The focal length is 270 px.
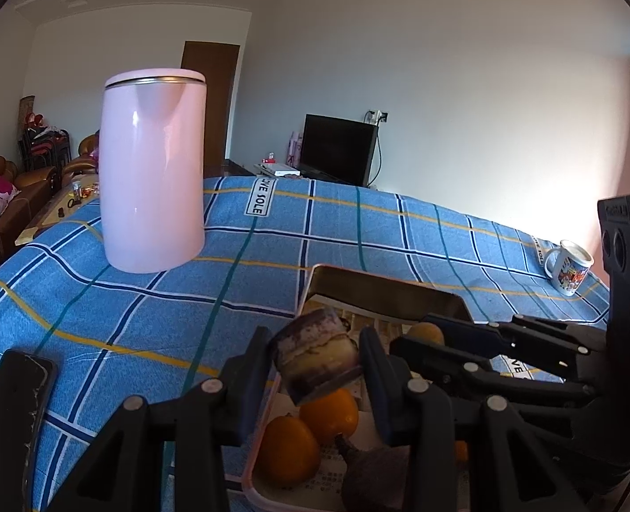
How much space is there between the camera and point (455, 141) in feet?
4.122

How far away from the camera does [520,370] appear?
0.210 m

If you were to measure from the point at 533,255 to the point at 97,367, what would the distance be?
2.442 feet

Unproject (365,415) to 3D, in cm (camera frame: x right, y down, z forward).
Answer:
(3.5, 11.0, 16.2)

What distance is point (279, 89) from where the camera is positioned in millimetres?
2647

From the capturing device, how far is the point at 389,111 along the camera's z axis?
157.0cm

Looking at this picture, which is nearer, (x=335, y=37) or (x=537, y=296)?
(x=537, y=296)

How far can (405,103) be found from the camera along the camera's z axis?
1.454m

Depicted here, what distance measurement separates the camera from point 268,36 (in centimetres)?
267.6

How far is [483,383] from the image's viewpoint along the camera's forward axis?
0.083 metres

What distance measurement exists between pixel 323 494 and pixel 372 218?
0.387 m

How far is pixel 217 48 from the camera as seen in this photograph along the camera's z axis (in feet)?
10.106

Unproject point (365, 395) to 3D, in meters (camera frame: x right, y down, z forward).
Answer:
(0.038, 0.102, 0.178)

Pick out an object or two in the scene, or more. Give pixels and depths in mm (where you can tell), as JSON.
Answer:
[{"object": "whole purple sweet potato", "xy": [376, 477], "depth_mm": 88}, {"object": "printed mug", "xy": [569, 266]}, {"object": "tall pink kettle", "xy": [154, 171], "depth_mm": 226}, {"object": "pink-rimmed metal tray", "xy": [385, 289], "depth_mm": 250}, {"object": "blue checked tablecloth", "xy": [146, 309], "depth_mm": 209}, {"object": "dark phone", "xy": [17, 402]}]

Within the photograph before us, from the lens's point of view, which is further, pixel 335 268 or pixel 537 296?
pixel 537 296

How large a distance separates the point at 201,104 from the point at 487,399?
0.330m

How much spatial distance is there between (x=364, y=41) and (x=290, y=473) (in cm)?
232.0

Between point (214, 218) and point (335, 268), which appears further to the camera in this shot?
point (214, 218)
